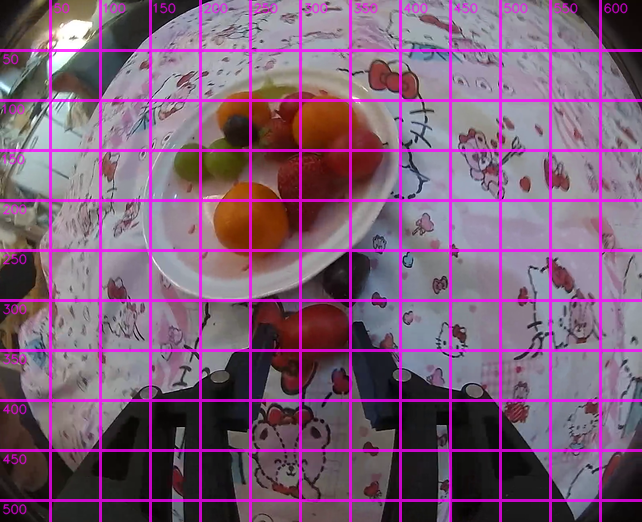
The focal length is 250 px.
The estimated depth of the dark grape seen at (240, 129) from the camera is 15 cm.
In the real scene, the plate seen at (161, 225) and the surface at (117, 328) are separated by 11 cm, point to point.
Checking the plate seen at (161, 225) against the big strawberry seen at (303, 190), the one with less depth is the big strawberry.
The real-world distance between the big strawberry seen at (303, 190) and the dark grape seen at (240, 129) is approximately 7 cm.
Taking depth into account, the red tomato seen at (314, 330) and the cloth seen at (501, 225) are 12 cm apart.
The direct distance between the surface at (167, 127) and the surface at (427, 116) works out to 25 cm.
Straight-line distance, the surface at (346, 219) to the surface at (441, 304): 7 cm.
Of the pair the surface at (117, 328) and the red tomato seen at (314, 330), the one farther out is the surface at (117, 328).
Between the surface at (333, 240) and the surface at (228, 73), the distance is 24 cm.
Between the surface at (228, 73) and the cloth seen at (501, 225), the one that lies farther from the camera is the surface at (228, 73).
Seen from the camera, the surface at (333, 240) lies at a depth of 13 cm.
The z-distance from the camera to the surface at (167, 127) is 20 cm.
